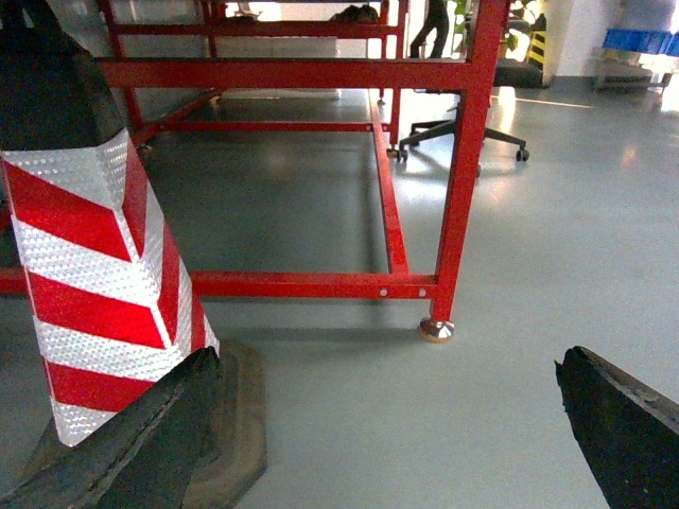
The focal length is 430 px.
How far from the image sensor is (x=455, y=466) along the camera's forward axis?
0.705 m

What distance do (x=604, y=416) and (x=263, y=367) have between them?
0.848m

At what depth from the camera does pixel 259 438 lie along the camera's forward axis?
711 millimetres

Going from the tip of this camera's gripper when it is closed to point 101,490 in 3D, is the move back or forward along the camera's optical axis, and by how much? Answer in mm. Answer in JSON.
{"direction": "back", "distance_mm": 41}

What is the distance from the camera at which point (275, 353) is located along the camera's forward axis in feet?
3.018

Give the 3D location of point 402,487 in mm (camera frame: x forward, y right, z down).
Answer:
(674, 89, 356)

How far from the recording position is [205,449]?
2.218 feet

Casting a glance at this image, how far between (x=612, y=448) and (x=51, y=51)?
54.6cm

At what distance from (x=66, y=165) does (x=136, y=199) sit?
3.71 inches

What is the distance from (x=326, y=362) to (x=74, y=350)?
47.6 centimetres

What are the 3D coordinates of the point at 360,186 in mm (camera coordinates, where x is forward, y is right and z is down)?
(1757, 56, -318)

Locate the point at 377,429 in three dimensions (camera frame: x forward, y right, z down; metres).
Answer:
(0.763, 0.055, 0.299)

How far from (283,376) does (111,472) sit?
82.9cm

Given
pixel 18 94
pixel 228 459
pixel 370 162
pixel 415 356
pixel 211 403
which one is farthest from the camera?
pixel 370 162

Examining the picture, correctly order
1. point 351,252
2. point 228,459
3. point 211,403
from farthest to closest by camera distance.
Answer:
point 351,252
point 228,459
point 211,403

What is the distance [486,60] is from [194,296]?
0.597m

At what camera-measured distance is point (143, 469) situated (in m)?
0.070

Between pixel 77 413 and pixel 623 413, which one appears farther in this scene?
pixel 77 413

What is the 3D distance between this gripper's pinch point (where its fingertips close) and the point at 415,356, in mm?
850

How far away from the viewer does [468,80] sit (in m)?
0.656

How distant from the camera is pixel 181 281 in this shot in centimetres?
67.0

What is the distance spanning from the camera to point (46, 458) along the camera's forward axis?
676mm

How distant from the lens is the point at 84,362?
0.558 m

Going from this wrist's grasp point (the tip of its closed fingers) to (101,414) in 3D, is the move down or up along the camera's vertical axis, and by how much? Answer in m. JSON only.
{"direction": "down", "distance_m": 0.189}

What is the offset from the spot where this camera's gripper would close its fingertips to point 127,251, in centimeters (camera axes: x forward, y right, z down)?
(41.2, -27.3, -3.7)

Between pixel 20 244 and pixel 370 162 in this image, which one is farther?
pixel 370 162

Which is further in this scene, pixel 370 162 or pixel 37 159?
pixel 370 162
